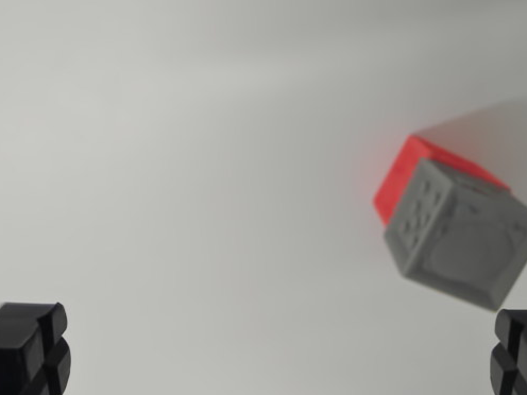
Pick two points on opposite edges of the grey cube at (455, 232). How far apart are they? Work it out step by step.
Real span ≈ 7.4 cm
Endpoints: (397, 207), (525, 263)
Apparent span = √((525 - 397)² + (263 - 207)²) = 140 px
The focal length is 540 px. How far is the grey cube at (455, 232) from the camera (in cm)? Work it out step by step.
Distance = focal length · real span / apparent span = 540 · 7.4 / 140 = 28.5 cm
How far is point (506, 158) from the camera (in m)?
0.365
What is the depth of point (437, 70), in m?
0.347
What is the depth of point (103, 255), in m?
0.378
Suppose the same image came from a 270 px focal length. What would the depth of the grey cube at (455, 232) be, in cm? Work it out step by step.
Distance = focal length · real span / apparent span = 270 · 7.4 / 140 = 14.3 cm
